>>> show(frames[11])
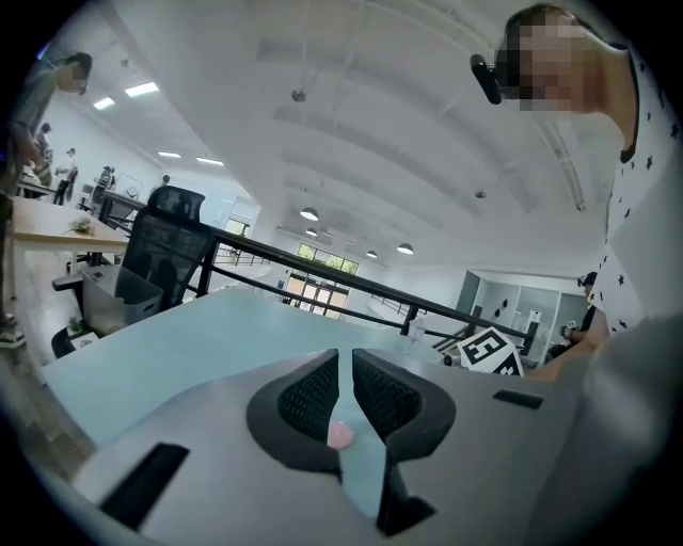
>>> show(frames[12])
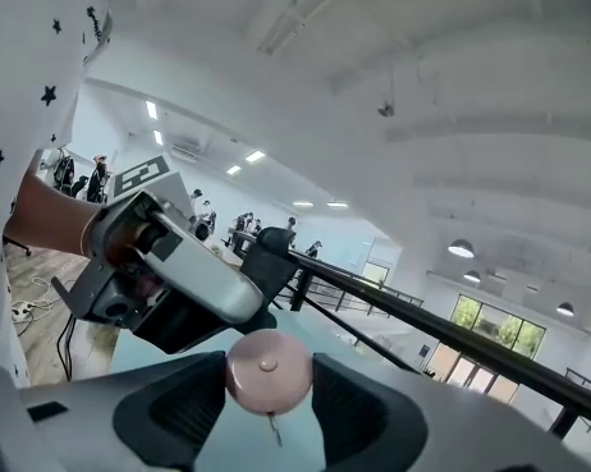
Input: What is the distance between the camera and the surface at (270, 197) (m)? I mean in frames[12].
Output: ~6.08 m
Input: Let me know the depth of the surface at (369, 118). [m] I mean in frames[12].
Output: ~3.11 m
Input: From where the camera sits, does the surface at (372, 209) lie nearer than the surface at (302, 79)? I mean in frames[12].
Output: Nope
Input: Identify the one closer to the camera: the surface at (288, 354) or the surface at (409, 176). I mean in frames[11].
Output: The surface at (288, 354)
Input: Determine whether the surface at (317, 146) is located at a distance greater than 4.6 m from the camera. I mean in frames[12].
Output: Nope
